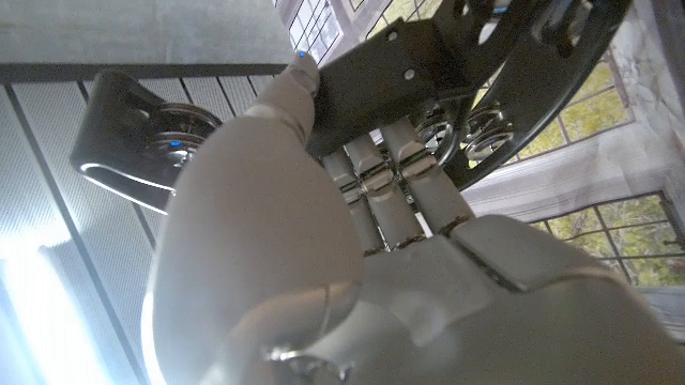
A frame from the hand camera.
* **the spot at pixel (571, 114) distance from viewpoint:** 380 millimeters
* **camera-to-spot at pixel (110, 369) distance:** 872 millimeters
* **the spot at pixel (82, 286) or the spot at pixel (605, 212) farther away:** the spot at pixel (82, 286)
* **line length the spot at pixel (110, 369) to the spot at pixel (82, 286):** 299 millimeters
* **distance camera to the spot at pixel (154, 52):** 1157 millimeters
